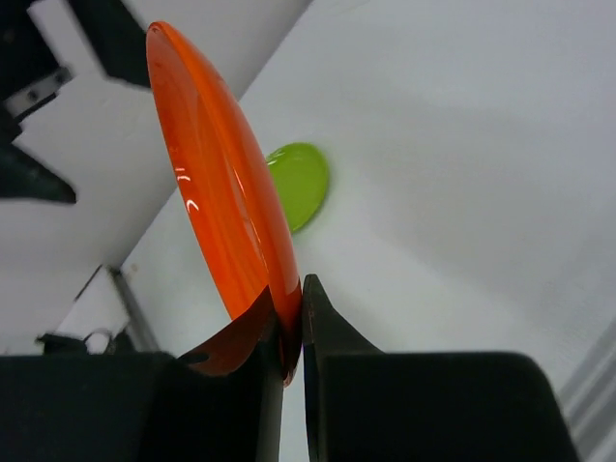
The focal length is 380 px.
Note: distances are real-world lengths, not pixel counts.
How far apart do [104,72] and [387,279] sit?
29.9 centimetres

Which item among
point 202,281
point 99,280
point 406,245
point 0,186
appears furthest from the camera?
point 99,280

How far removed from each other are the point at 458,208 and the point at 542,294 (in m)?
0.11

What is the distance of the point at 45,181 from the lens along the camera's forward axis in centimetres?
16.7

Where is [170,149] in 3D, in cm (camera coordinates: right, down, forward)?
(-7.5, -4.5, 20.9)

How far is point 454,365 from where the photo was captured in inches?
1.29

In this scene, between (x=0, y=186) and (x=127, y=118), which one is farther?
(x=127, y=118)

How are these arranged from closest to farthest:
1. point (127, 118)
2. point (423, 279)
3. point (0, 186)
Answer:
1. point (0, 186)
2. point (423, 279)
3. point (127, 118)

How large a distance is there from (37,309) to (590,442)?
2.804 ft

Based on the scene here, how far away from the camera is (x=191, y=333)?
1.751 ft

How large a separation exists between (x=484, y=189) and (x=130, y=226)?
657 mm

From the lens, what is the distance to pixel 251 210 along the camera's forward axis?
105mm

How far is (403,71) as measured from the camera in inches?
19.64

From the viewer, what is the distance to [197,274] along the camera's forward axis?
0.58 meters

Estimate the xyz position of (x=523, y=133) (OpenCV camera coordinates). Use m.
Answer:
(0.210, -0.095, 0.369)

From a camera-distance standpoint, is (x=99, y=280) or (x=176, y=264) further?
(x=99, y=280)

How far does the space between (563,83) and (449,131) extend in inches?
4.41

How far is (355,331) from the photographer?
9.0 cm

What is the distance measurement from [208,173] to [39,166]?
0.244 feet

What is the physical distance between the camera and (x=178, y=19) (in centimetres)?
65.2

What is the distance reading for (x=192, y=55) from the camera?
0.12m

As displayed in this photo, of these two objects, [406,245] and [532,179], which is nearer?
[532,179]

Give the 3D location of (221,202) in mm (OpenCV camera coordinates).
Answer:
(-45, -15, 201)
